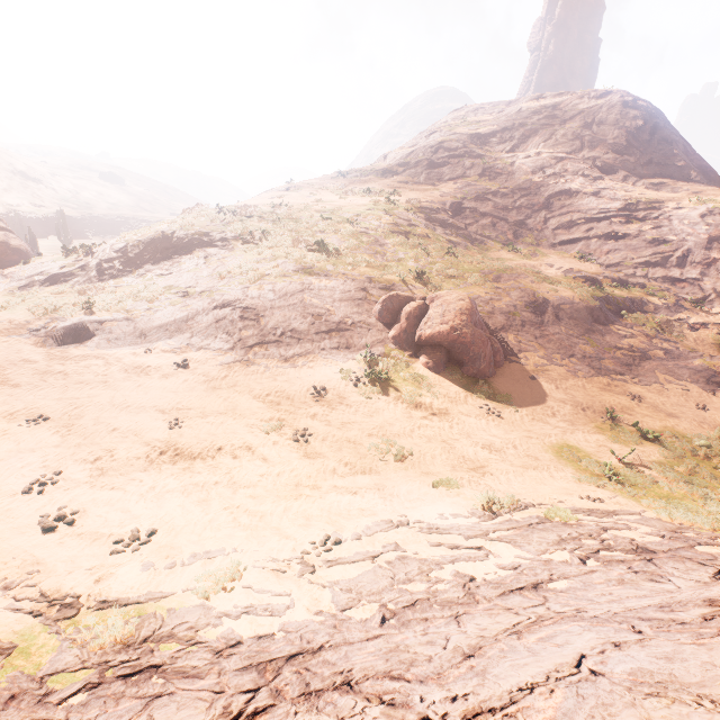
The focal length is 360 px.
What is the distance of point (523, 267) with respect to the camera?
22.0m

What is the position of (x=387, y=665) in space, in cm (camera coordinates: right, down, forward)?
(23, 253, 298)

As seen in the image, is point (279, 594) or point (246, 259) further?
point (246, 259)

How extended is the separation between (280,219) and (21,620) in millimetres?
22029

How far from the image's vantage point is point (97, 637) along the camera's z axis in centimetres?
411

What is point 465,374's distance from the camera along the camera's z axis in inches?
570

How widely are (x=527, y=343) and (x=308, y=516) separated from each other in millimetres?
13221

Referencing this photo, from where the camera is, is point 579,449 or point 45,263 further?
point 45,263

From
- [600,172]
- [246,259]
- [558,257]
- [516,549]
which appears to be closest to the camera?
[516,549]

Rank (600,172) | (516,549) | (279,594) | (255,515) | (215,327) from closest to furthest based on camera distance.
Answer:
(279,594)
(516,549)
(255,515)
(215,327)
(600,172)

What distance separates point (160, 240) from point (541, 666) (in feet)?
75.1

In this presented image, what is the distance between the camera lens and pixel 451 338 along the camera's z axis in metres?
14.2

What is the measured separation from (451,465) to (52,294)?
20034mm

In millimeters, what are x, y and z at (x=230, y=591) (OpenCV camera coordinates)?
(-1792, 3188, 4965)

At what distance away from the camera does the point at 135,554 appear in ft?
19.2

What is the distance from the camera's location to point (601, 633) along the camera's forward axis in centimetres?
256

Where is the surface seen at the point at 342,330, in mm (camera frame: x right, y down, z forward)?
(-746, -1275, 15398)

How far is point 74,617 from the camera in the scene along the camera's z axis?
4438 mm

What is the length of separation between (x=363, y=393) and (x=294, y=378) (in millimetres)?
2666

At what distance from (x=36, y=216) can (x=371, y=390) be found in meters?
73.5

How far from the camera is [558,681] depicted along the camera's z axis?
2131mm

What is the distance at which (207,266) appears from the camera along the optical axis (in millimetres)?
18422

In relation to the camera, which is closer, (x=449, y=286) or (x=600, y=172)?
(x=449, y=286)
